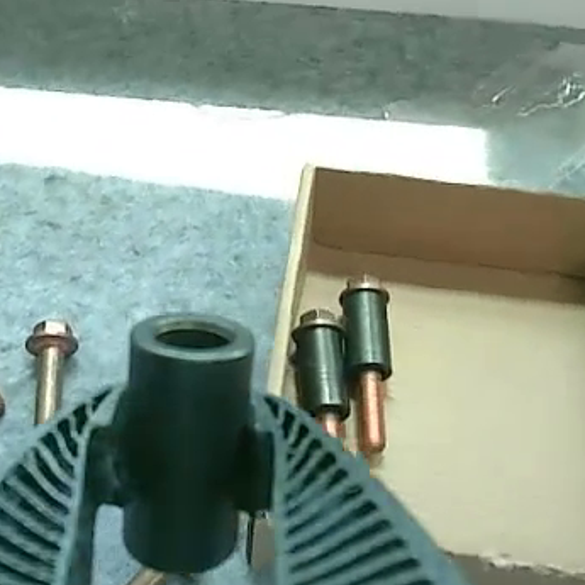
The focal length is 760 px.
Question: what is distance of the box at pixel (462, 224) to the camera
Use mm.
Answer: 327

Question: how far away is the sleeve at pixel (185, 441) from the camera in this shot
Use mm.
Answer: 114

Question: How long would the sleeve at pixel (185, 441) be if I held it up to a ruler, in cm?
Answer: 4.0

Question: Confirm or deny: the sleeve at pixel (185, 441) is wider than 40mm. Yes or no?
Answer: no

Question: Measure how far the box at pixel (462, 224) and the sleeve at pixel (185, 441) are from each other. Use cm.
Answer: 24.2

